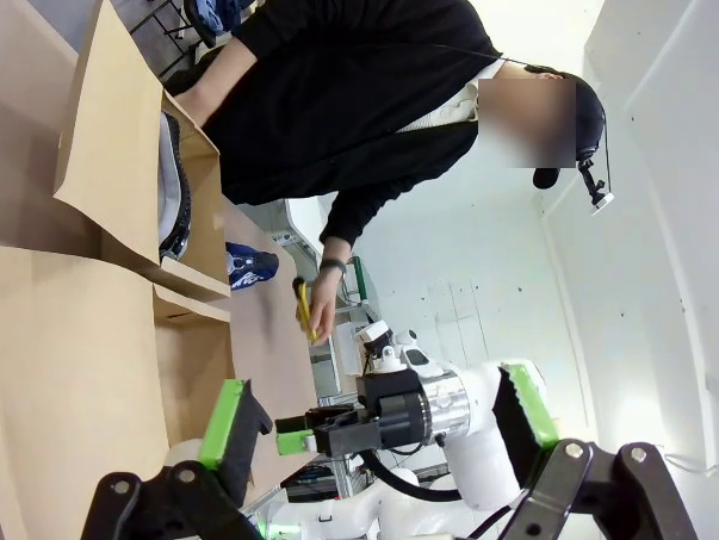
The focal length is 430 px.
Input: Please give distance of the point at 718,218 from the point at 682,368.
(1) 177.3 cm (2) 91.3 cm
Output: (2) 91.3 cm
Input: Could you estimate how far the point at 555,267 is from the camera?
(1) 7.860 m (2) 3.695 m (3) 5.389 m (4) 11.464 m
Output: (2) 3.695 m
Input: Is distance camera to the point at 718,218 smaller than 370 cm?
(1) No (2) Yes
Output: (2) Yes
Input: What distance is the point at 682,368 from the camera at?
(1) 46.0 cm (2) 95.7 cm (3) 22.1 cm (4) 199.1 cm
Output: (4) 199.1 cm
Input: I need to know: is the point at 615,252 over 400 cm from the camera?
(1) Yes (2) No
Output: (2) No
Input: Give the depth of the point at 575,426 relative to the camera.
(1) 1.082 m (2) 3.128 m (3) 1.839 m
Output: (2) 3.128 m
